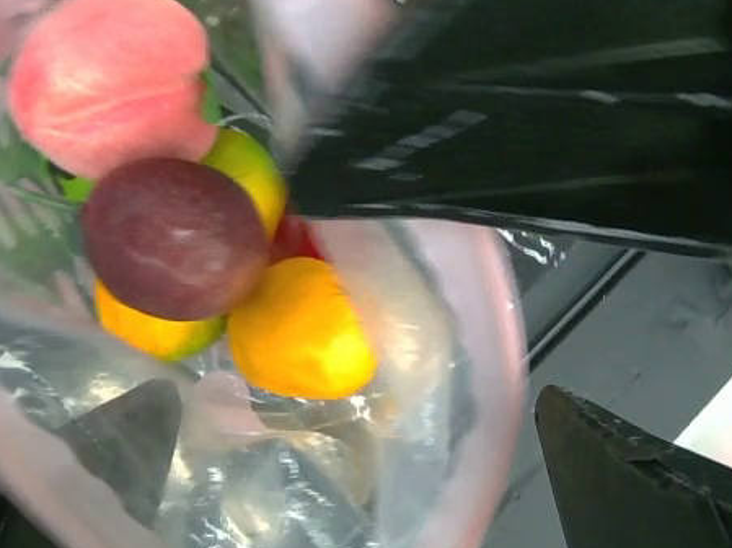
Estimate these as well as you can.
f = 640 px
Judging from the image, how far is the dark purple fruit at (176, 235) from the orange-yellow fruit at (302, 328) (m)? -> 0.061 m.
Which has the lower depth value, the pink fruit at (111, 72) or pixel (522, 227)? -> Pixel (522, 227).
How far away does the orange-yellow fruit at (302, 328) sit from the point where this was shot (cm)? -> 23.7 cm.
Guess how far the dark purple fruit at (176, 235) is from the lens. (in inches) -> 7.8 in.
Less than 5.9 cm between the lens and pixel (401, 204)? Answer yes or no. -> No.
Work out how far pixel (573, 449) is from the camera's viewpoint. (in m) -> 0.126 m.
